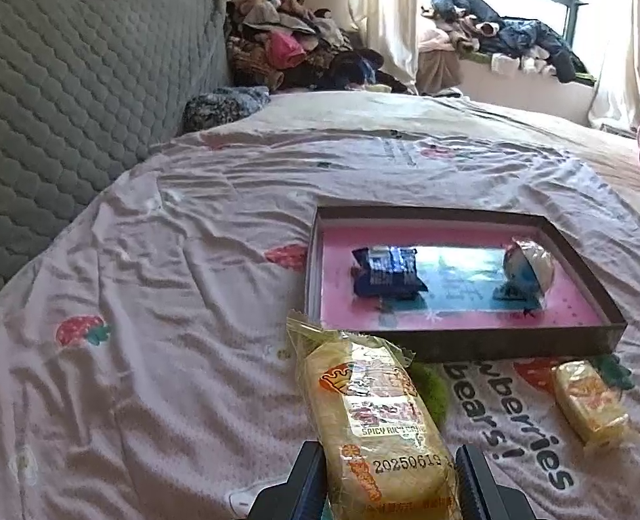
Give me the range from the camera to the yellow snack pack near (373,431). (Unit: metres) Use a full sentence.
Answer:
Seen from the camera, the yellow snack pack near (373,431) lies at a depth of 0.109 metres.
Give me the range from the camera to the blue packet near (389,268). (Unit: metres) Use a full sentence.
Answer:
Seen from the camera, the blue packet near (389,268) lies at a depth of 0.390 metres.
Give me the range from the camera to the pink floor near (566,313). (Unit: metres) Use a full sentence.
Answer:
Seen from the camera, the pink floor near (566,313) lies at a depth of 0.358 metres.
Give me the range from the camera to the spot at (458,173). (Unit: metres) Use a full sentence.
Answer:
Seen from the camera, the spot at (458,173) lies at a depth of 0.674 metres.
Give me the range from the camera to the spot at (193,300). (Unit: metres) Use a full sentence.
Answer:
Seen from the camera, the spot at (193,300) lies at a depth of 0.400 metres.
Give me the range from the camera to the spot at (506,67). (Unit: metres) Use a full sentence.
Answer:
Seen from the camera, the spot at (506,67) lies at a depth of 2.412 metres.
